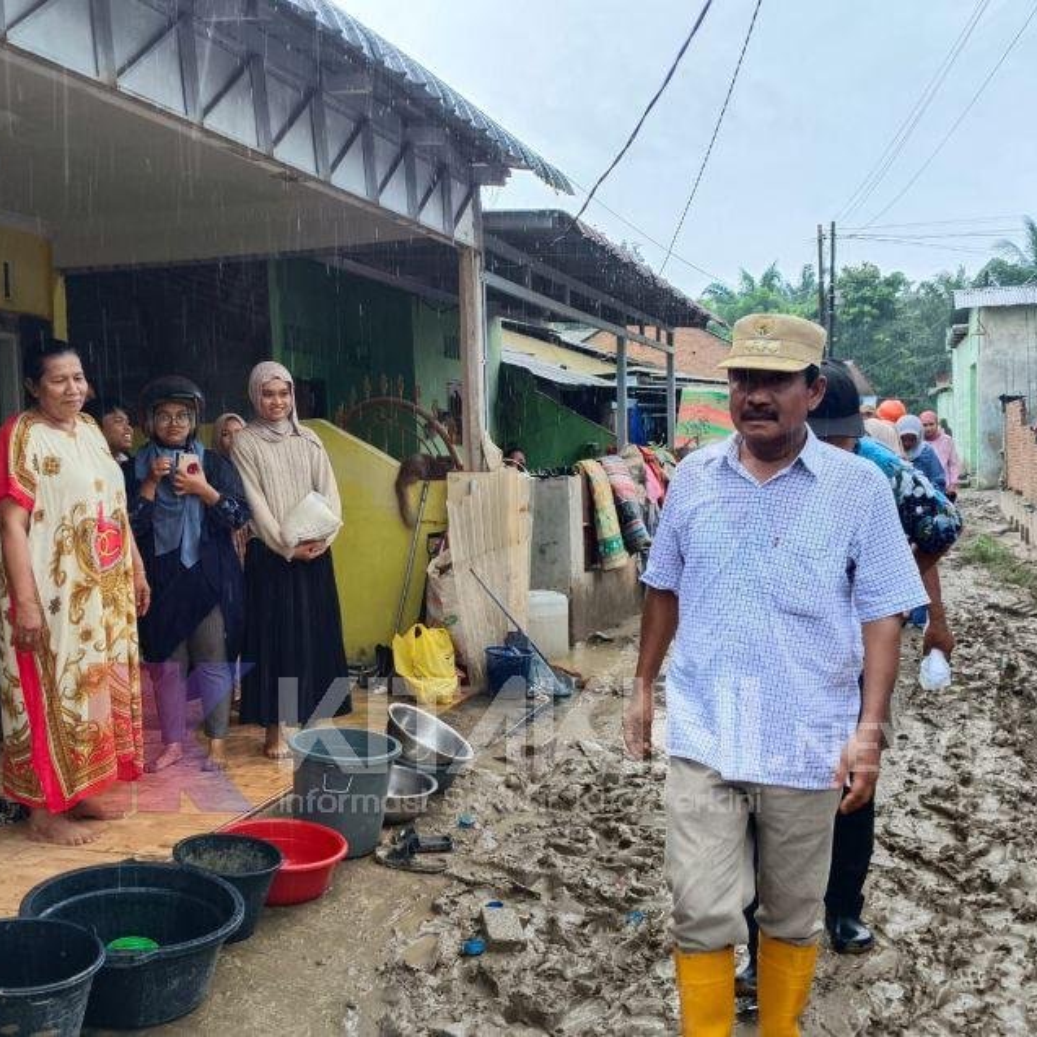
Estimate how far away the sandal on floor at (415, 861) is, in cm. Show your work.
Endpoints: (374, 857), (447, 865)
True span ≈ 29.5 cm
Apparent span = √((447 − 374)² + (865 − 857)²) = 73 px
Focal length ≈ 1120 px
Distance from the camera = focal length × true span ÷ apparent span = 1120 × 29.5 ÷ 73 = 452.6 cm
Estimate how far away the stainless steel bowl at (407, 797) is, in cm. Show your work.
Endpoints: (399, 763), (399, 824)
True span ≈ 27.1 cm
Apparent span = 824 − 763 = 61 px
Distance from the camera = focal length × true span ÷ apparent span = 1120 × 27.1 ÷ 61 = 497.6 cm
